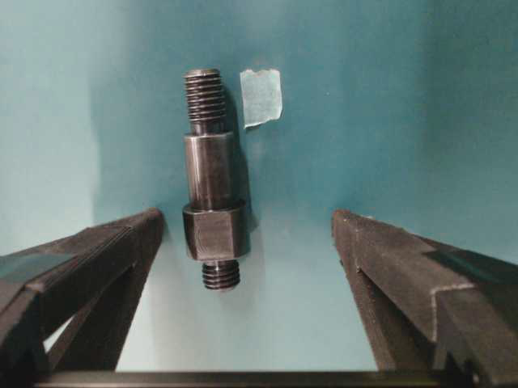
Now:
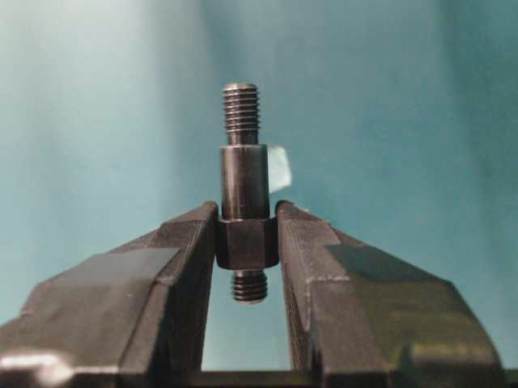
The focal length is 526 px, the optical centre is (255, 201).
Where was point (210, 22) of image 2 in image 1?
out of view
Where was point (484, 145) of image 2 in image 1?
out of view
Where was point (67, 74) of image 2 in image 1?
out of view
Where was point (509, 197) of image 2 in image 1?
out of view
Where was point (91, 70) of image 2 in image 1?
out of view
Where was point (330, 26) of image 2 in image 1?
out of view
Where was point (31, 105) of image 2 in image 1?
out of view
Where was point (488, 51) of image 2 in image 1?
out of view
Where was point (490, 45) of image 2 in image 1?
out of view
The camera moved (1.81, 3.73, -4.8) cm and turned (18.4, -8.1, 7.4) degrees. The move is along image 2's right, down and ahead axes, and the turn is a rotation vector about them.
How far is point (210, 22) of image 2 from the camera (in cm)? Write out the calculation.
Same point in image 1: out of view, so can't triangulate
Depth by eye ≈ 19.6 cm
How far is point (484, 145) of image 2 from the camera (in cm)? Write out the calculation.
Same point in image 1: out of view, so can't triangulate
Depth by eye ≈ 18.9 cm
